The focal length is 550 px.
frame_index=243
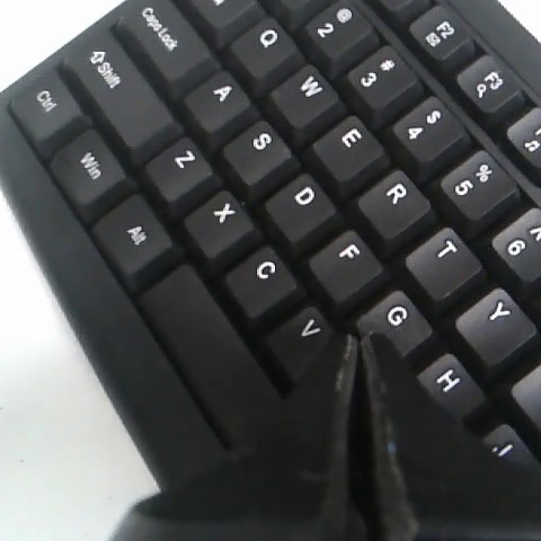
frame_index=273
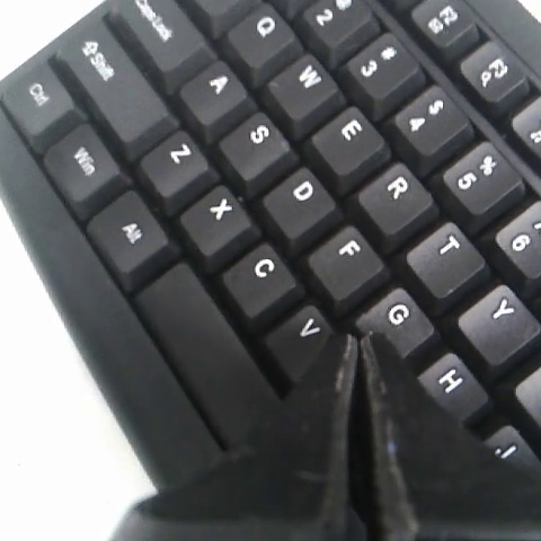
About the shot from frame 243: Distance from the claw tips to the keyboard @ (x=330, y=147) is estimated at 6.4 centimetres.
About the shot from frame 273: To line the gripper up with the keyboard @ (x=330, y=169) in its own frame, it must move 4.3 centimetres up.
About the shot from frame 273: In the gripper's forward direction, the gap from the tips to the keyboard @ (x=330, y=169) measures 3.6 centimetres.
